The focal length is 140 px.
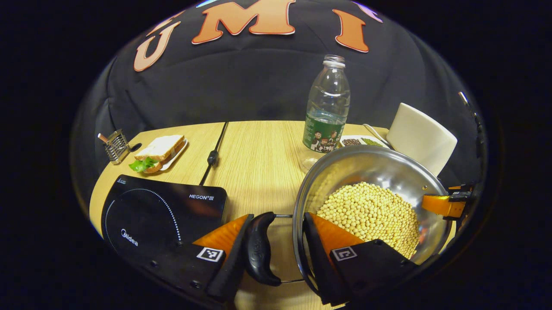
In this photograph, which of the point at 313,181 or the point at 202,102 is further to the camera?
the point at 202,102

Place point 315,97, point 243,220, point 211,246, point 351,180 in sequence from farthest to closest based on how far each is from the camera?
point 351,180, point 315,97, point 243,220, point 211,246

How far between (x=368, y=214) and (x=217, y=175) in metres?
0.264

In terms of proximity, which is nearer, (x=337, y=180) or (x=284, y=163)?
(x=337, y=180)

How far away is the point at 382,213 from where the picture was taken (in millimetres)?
144

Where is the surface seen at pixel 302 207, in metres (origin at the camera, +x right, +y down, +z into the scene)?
(0.025, 0.056, 0.119)

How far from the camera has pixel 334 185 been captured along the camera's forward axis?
191 mm

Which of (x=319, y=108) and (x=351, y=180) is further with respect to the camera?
(x=351, y=180)

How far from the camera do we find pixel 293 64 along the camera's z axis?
0.318 m

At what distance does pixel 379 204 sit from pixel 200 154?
0.369 meters

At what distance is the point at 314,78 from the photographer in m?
0.349

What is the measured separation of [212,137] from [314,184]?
0.303m

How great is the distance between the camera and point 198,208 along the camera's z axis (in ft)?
0.406

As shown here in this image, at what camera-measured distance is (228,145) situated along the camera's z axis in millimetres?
311

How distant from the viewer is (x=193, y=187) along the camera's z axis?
147 mm

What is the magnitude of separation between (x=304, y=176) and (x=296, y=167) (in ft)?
0.091

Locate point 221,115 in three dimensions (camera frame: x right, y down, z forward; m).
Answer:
(-0.189, -0.161, 0.429)

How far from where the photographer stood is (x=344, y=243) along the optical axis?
73 mm

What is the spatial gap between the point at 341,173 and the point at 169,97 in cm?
60.9

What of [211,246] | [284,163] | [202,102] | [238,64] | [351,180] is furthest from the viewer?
[202,102]

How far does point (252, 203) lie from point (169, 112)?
528 millimetres

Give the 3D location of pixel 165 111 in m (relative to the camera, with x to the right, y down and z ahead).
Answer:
(-0.453, -0.206, 0.393)

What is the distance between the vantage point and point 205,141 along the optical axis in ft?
1.057
